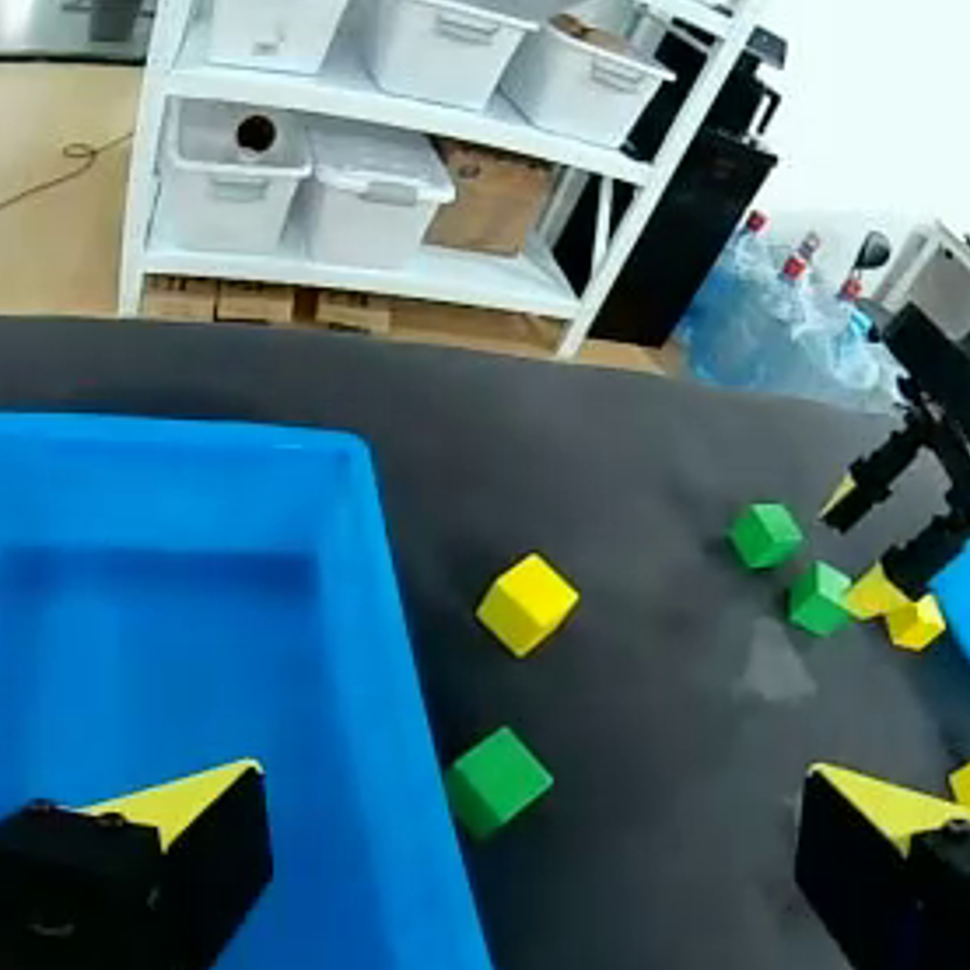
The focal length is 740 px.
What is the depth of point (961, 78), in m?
2.02
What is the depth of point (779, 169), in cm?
220.1
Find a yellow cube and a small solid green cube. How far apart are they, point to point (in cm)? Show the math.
Yellow cube: at (534, 597), depth ~ 33.0 cm
Small solid green cube: at (821, 593), depth ~ 42.1 cm
Difference across the image ~ 17.4 cm
Depth difference = 42.1 - 33.0 = 9.1 cm
Straight-line distance = sqrt(difference across the image**2 + depth difference**2) = sqrt(17.4**2 + 9.1**2) = 19.6 cm
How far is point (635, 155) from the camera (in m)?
1.57
